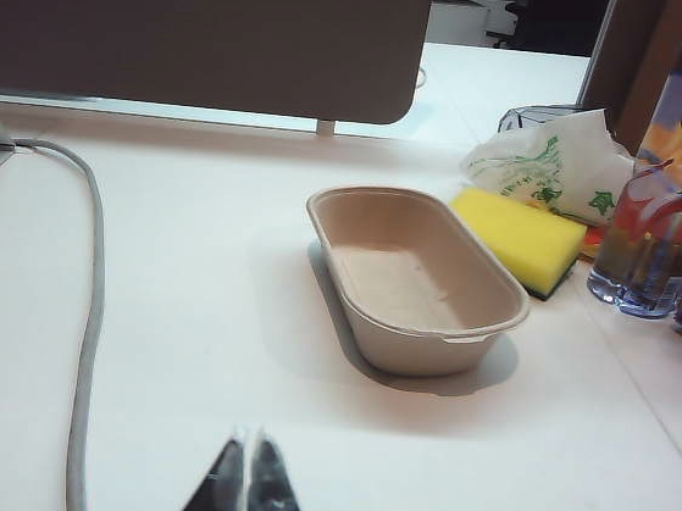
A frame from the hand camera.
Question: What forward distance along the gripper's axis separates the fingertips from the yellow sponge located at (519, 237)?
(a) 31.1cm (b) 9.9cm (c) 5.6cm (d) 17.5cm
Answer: (a) 31.1cm

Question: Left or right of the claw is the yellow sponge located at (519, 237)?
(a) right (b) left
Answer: (a) right

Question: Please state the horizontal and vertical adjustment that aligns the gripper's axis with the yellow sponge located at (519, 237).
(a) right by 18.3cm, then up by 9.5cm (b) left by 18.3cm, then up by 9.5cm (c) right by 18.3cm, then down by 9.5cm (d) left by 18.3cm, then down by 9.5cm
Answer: (c) right by 18.3cm, then down by 9.5cm

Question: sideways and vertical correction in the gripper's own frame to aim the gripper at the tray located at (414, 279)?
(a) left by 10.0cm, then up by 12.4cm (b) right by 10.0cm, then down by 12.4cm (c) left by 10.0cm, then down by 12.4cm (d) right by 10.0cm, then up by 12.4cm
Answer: (b) right by 10.0cm, then down by 12.4cm

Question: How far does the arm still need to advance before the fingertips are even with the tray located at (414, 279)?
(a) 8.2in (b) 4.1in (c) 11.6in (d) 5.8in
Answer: (c) 11.6in

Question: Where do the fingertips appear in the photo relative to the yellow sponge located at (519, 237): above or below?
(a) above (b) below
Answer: (b) below

